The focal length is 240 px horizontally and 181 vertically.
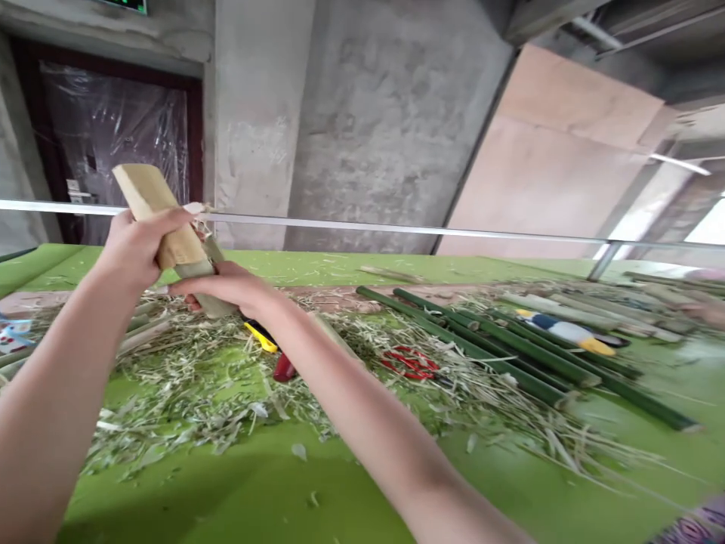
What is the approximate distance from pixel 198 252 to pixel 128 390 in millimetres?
267

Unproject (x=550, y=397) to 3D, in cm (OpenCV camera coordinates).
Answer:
(24.8, 23.2, 43.4)

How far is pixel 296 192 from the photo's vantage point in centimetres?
202.6

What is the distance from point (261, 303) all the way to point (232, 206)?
60.15 inches

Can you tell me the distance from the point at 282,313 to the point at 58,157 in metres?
2.166

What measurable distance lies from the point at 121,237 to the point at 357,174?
2.543 metres

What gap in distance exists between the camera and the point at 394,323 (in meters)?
0.614

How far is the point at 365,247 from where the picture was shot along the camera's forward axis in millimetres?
2974

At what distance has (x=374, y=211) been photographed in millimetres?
2778

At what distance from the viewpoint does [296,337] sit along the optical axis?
8.40 inches

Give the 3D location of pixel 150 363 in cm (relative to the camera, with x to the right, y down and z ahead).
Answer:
(-30.3, 18.1, 27.9)

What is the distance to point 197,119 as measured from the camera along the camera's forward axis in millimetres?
1409

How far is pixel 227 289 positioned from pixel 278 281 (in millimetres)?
573

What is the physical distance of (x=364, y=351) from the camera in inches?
17.71

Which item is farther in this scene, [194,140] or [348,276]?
[194,140]

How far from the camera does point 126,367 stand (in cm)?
26.0

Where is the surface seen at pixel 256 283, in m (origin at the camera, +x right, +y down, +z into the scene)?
(-0.100, 0.014, 0.214)

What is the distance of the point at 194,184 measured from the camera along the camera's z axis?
1.490 metres

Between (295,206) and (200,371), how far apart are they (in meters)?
2.101
